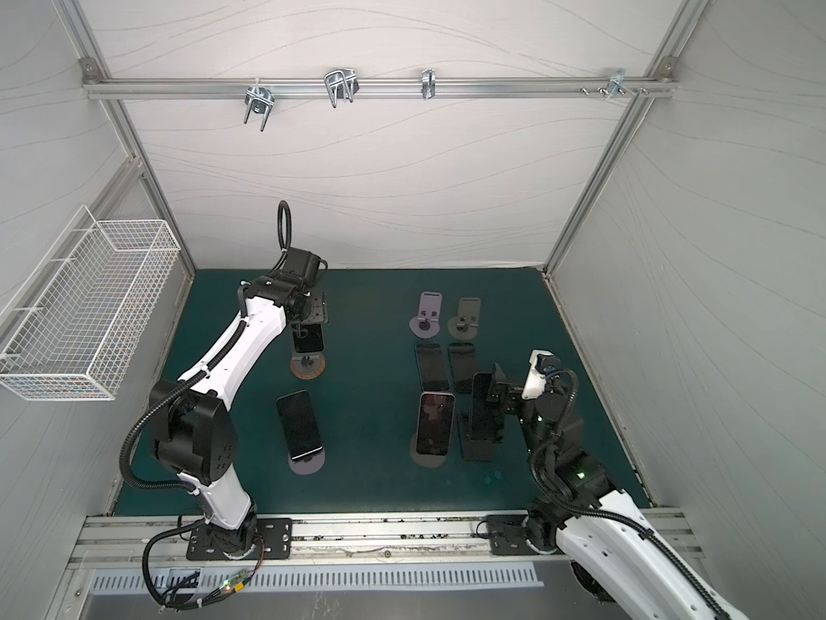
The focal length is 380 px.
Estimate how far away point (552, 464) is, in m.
0.597
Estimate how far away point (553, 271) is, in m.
1.267
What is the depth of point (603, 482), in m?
0.565
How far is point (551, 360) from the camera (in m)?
0.653
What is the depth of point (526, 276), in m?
1.260
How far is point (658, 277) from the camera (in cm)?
83.9
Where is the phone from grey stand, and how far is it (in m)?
(460, 354), 1.037 m
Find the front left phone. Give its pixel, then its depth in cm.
(303, 436), 79.8 cm
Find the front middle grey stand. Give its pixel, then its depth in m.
(431, 461), 0.852 m
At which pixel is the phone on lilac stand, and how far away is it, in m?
(433, 373), 0.993 m
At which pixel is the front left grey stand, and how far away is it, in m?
(310, 465), 0.849 m
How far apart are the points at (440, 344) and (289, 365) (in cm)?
42.0
